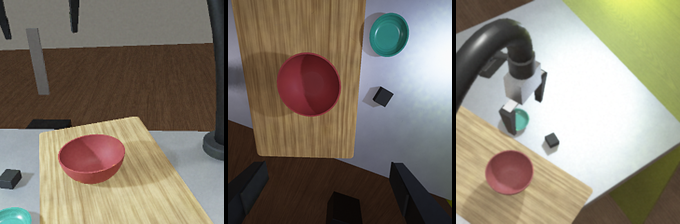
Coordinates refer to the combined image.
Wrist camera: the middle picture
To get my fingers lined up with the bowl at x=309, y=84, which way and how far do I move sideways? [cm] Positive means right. -6.4
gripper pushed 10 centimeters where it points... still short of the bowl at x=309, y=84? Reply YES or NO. YES
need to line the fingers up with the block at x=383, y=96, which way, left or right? right
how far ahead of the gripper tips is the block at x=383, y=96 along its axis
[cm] 25.0
